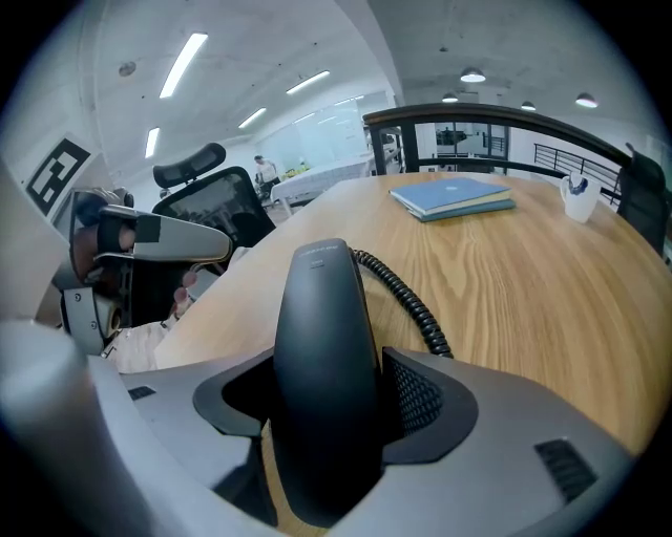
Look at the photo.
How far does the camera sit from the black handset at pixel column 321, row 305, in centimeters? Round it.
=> 10 centimeters
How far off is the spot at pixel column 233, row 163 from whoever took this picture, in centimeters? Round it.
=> 387 centimeters
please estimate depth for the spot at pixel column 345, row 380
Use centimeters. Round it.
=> 7 centimeters
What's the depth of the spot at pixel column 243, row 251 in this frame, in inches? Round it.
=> 25 inches
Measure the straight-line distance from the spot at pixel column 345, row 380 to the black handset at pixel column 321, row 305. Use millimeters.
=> 45 millimeters
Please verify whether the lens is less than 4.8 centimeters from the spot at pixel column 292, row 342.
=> No
